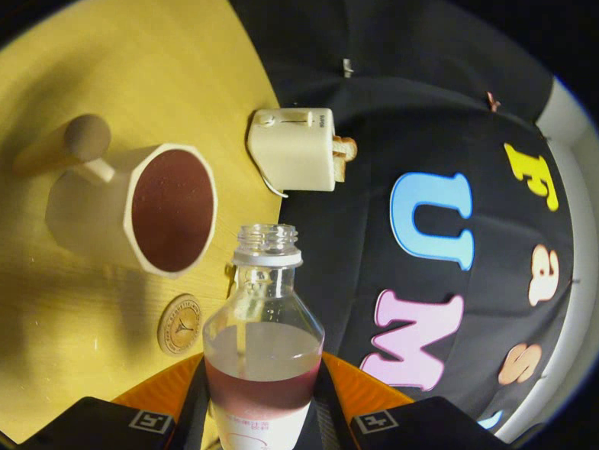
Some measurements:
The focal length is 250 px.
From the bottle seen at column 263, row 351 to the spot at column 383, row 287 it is 0.628 m.
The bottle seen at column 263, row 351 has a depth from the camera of 0.091 m.
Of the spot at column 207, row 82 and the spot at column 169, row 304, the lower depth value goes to the spot at column 169, row 304.
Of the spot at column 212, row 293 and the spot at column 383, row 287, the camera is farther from the spot at column 383, row 287.
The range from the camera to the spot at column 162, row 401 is 0.066 m.
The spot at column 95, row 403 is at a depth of 0.044 m.
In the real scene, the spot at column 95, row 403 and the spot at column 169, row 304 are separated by 0.234 m, point to point.
